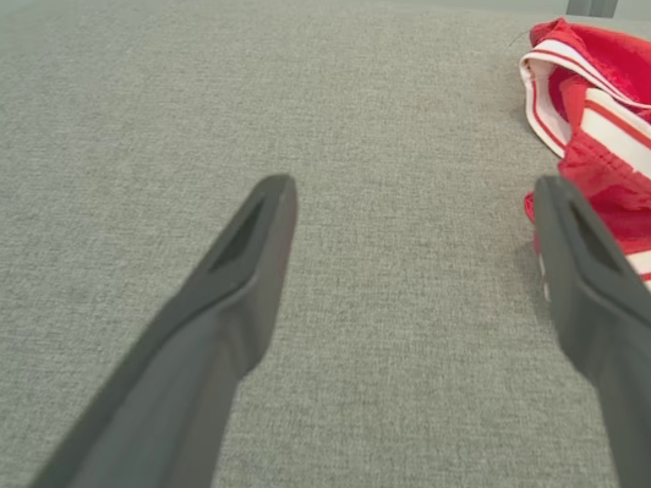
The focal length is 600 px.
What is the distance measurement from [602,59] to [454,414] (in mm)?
214

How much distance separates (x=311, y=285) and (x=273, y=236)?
0.473 ft

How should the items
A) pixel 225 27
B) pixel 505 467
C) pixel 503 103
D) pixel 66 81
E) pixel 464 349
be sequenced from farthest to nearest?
pixel 225 27 → pixel 66 81 → pixel 503 103 → pixel 464 349 → pixel 505 467

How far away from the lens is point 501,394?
0.20 m

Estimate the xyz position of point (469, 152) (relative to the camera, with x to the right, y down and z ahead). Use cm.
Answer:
(7.1, -4.5, 28.9)

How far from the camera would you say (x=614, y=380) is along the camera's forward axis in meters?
0.07

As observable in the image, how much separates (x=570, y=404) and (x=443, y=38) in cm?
27.2

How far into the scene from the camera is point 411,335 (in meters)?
0.22

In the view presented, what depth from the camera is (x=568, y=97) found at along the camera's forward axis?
289mm

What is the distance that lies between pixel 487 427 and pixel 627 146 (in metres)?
0.11

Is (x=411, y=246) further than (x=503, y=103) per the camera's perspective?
No

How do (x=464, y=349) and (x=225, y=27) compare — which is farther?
(x=225, y=27)

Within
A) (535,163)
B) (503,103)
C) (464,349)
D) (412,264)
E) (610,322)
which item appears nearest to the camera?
(610,322)

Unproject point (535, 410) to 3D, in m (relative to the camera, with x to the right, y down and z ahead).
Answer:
(0.070, 0.055, 0.201)

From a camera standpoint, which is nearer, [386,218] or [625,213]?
[625,213]

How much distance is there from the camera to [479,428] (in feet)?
0.65

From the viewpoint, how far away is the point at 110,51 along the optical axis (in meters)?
0.38

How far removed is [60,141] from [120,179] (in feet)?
0.16

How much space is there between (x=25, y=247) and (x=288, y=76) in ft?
0.55

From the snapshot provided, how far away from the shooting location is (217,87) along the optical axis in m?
0.34

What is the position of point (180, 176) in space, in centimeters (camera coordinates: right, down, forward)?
(-6.6, -3.2, 28.3)

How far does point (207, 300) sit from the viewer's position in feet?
0.27

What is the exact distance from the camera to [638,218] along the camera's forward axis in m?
0.23
